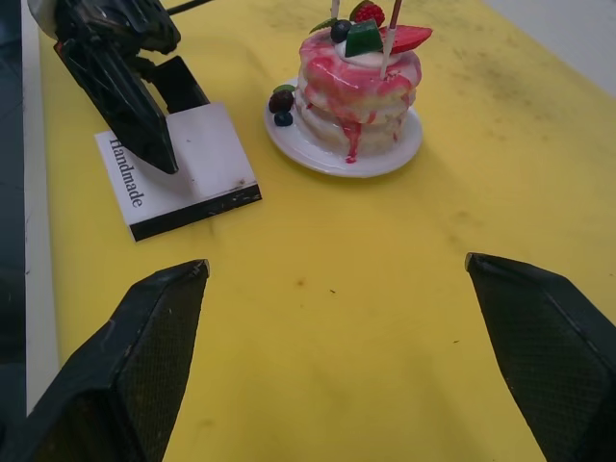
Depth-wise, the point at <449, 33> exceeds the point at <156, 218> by nineteen centimetres.
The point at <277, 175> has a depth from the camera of twenty-seven centimetres.
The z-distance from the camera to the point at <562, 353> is seven centimetres.
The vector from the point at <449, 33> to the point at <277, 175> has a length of thirty centimetres.
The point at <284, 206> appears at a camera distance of twenty-six centimetres.
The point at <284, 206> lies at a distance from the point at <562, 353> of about twenty centimetres.
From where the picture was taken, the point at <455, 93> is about thirty-five centimetres away.
